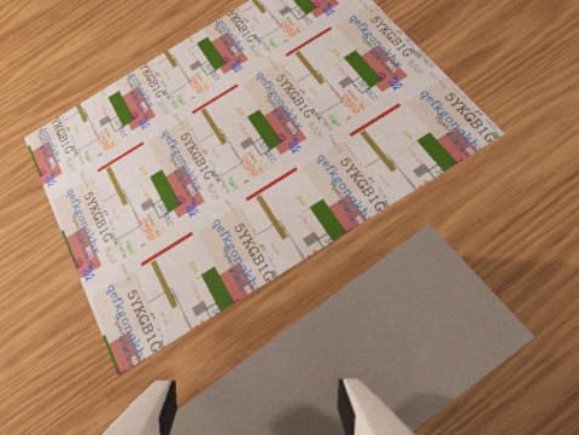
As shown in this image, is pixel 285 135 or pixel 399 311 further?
pixel 285 135

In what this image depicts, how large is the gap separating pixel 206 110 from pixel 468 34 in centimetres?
20.0

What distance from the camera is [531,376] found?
0.21 m

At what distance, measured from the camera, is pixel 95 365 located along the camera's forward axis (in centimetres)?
22.7

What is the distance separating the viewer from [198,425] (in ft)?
0.49

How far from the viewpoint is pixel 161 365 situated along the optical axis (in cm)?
22.4

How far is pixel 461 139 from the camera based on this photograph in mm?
250

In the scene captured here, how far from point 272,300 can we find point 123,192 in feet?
0.45

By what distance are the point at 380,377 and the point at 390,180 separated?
134mm

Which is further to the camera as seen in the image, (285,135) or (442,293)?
(285,135)

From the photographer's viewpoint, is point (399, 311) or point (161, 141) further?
point (161, 141)

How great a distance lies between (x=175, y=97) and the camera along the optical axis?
281 mm

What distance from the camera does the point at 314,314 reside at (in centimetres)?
16.0

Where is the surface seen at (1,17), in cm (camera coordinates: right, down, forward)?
(-27.8, -19.3, 32.7)

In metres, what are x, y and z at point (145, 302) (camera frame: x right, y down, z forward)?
(-0.098, 0.057, 0.236)

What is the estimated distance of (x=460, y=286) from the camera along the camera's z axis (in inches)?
6.24

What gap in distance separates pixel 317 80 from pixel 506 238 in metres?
0.17
